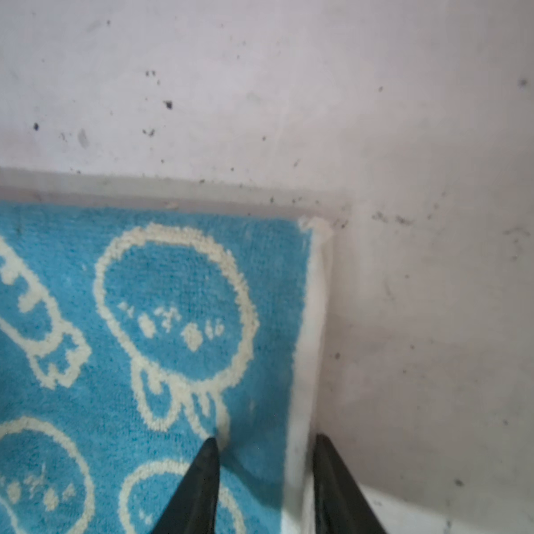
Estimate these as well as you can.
- Along the gripper frame's vertical axis, how far is the towel at 62,340 from where the gripper points, in m? Round it.
- 0.02 meters up in the tool frame.
- How far must I push the gripper forward so the fingertips line up with the towel at 62,340, in m? Round it.
- 0.02 meters forward.
- Which direction, left or right, aligns the end effector with the towel at 62,340?
- For the towel at 62,340, it's left.
